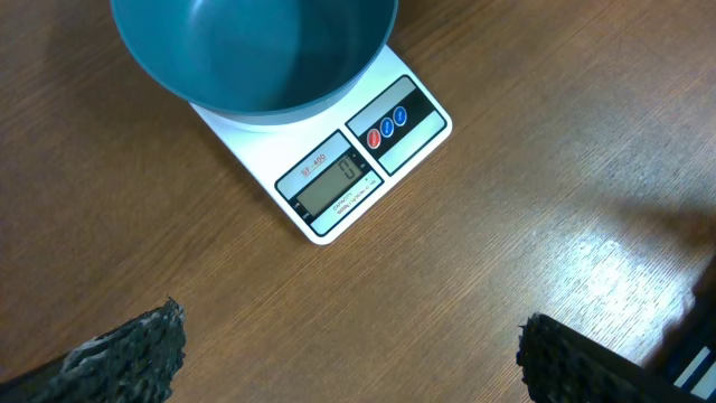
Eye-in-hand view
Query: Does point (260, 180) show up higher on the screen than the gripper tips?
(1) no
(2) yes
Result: 2
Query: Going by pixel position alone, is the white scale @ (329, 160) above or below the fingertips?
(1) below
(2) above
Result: 2
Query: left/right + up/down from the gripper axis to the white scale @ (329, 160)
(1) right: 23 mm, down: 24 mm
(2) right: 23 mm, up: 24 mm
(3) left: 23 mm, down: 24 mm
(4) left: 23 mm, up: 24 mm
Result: 3
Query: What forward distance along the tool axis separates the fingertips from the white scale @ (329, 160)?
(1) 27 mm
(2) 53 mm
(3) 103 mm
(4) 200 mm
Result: 4
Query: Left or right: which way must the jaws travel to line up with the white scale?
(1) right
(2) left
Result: 2
